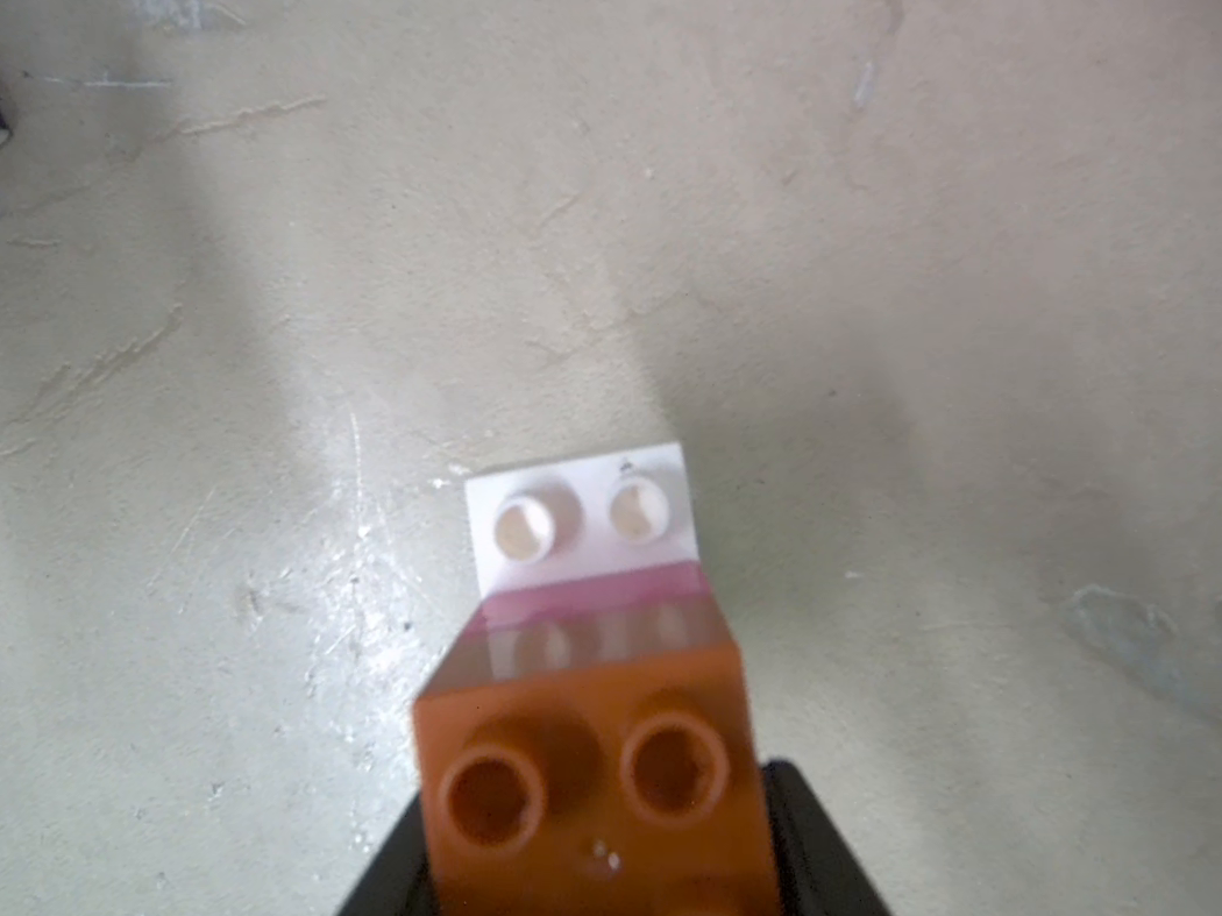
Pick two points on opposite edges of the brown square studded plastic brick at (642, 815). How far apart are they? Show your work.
Real span: about 3.3 cm
Edges: (427, 846), (762, 798)
Span in pixels = sqrt((762 - 427)^2 + (846 - 798)^2) = 338 px
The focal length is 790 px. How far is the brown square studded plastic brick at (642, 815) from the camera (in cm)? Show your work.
Distance from the camera = focal length * real span / span in pixels = 790 * 3.3 / 338 = 7.7 cm
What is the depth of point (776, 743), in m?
0.169
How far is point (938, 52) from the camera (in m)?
0.166
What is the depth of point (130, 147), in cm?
19.0
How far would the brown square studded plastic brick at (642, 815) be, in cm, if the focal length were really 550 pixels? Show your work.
Distance from the camera = focal length * real span / span in pixels = 550 * 3.3 / 338 = 5.4 cm
